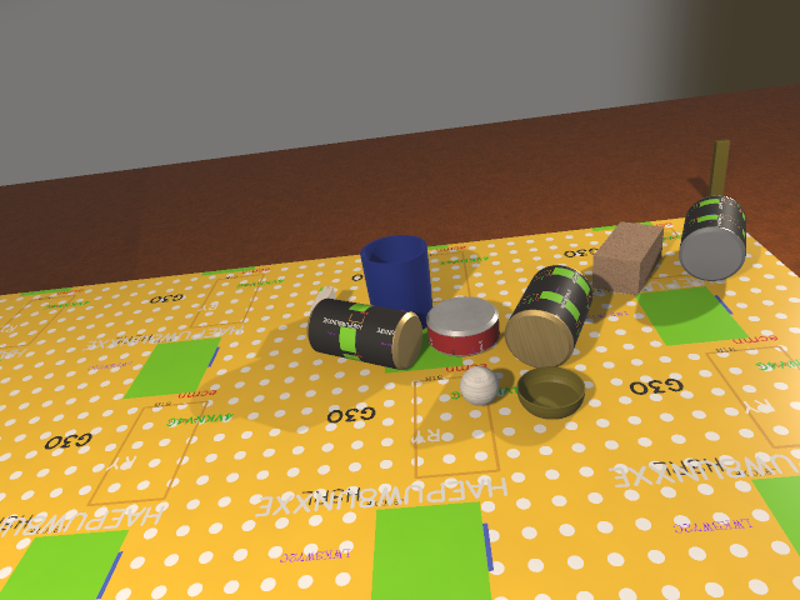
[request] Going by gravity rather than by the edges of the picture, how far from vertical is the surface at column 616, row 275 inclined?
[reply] Approx. 0°.
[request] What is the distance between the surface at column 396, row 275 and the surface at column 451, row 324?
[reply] Approx. 3 in.
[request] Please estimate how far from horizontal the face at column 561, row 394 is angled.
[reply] Approx. 0°.
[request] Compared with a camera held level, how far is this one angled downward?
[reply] Approx. 30°.
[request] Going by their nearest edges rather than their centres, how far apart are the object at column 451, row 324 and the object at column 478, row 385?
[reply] Approx. 2 in.
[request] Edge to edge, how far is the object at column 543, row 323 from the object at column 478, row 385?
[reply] Approx. 2 in.
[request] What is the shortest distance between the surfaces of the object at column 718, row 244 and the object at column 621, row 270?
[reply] Approx. 1 in.
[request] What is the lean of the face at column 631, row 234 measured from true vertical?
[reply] Approx. 90°.
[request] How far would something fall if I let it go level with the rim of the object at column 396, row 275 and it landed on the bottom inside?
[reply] Approx. 4 in.
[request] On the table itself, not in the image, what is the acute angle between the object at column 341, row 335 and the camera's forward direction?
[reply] Approx. 57°.
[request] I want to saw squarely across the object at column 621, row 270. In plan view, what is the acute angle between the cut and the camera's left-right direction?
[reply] Approx. 38°.
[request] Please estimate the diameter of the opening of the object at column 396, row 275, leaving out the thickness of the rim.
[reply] Approx. 3 in.
